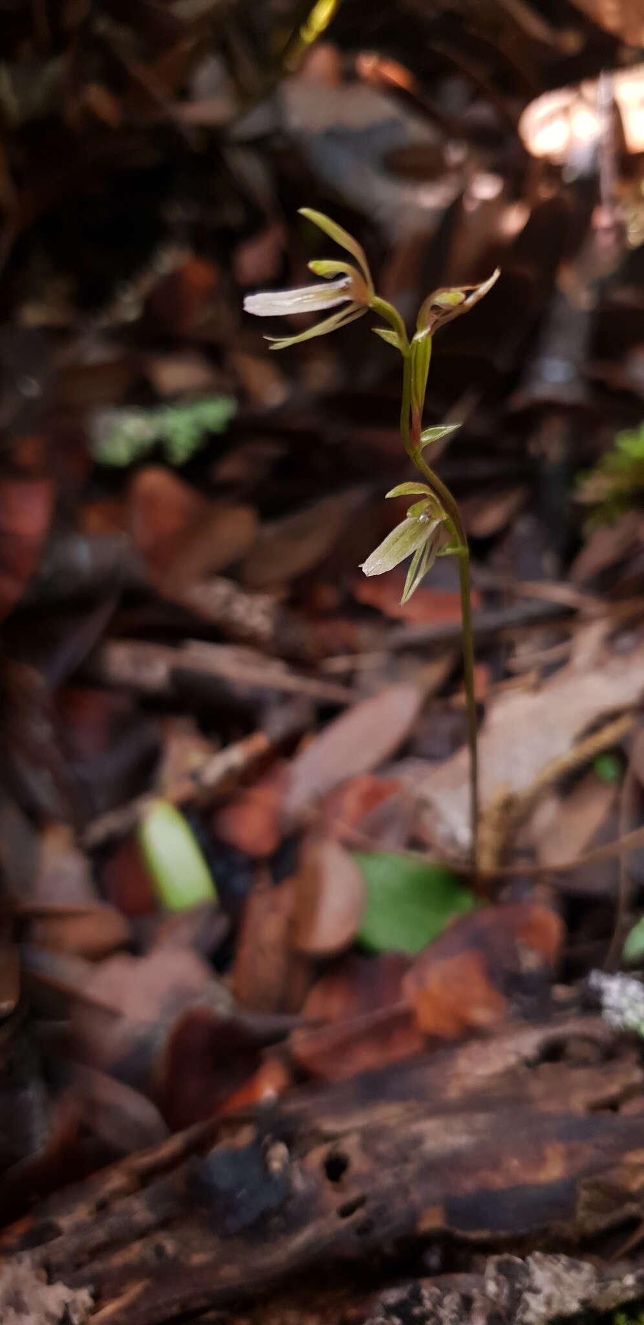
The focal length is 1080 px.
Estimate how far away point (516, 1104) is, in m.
0.173
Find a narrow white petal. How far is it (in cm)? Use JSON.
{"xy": [300, 298], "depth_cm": 13.2}
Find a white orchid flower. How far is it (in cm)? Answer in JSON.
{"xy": [321, 294], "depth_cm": 13.2}
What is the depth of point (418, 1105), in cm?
17.8
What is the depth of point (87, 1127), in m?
0.195
